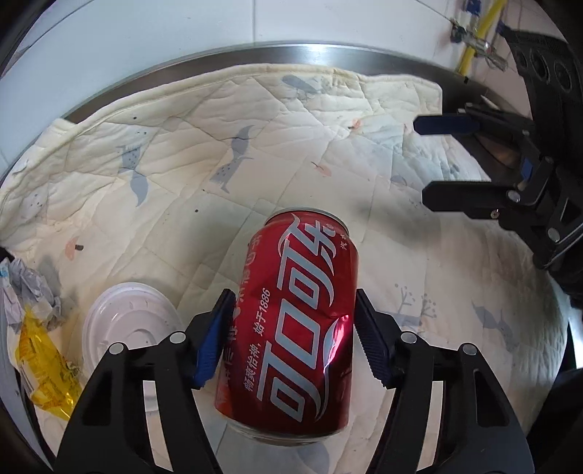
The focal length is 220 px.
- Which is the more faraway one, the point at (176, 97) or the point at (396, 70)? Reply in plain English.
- Of the point at (176, 97) and the point at (396, 70), the one with the larger depth is the point at (396, 70).
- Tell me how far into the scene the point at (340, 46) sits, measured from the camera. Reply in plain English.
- From the look of it, the point at (340, 46) is 18.1 centimetres from the camera.
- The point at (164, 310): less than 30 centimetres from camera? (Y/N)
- Y
